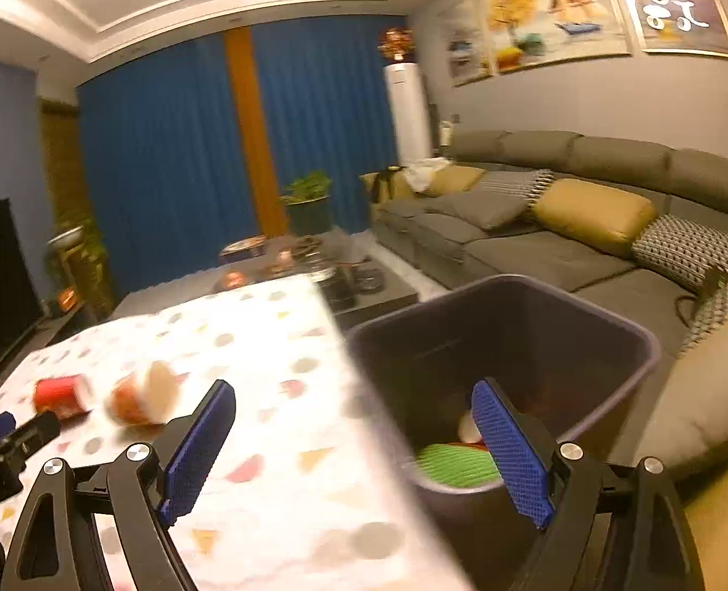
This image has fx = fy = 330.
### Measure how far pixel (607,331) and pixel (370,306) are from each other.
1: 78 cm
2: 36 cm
1

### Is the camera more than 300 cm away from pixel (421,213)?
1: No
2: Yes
1

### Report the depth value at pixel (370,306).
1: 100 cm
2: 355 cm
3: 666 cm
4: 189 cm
1

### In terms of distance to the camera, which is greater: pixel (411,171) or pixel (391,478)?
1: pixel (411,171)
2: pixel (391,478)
1

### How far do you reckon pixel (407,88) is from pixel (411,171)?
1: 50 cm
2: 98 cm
2

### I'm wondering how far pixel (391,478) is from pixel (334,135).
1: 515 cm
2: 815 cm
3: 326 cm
3

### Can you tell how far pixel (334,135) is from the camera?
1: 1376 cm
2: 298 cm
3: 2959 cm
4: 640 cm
2

